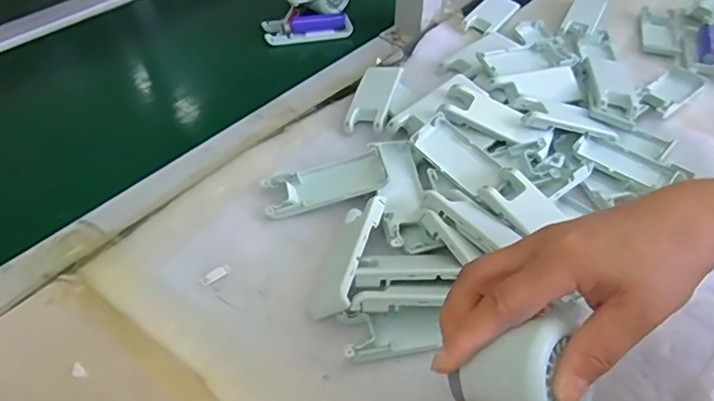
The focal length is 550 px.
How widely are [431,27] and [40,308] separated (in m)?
0.494

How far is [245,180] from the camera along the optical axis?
471 millimetres

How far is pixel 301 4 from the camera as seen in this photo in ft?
2.201

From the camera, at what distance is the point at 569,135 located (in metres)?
0.504

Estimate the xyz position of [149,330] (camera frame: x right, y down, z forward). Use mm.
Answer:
(-144, 90, 384)

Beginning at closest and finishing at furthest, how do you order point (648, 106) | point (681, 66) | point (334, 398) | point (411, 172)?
1. point (334, 398)
2. point (411, 172)
3. point (648, 106)
4. point (681, 66)

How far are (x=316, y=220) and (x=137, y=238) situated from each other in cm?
13.9

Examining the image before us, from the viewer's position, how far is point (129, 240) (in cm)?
42.7

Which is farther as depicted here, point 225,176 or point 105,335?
point 225,176

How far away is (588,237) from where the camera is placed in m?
0.264

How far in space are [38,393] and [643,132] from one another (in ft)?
1.758

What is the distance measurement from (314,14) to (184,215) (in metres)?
0.339

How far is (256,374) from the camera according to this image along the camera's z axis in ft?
1.198

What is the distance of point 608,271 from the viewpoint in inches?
9.93

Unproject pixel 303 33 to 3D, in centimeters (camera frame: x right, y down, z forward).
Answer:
(-6.4, -20.0, 66.5)

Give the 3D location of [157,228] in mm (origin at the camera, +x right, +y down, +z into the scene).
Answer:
(-156, 22, 434)

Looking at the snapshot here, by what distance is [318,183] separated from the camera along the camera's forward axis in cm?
46.1

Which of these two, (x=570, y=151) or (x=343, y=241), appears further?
(x=570, y=151)

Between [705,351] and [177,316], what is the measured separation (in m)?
0.367

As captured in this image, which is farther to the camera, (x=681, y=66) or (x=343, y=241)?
(x=681, y=66)

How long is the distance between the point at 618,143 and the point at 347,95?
261mm

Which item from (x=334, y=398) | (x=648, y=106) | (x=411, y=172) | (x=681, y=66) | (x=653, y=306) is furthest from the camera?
(x=681, y=66)

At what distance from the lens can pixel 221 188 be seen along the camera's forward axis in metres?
0.463
